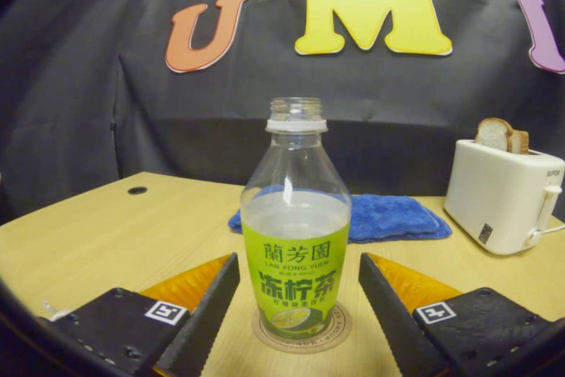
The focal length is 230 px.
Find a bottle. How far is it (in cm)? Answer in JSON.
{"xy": [294, 195], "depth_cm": 11.5}
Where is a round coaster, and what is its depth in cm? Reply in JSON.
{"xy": [339, 315], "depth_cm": 16.1}
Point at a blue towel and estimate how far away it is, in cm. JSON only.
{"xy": [388, 217], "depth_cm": 36.4}
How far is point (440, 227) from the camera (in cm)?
32.6
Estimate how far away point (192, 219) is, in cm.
39.1
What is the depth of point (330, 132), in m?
0.499
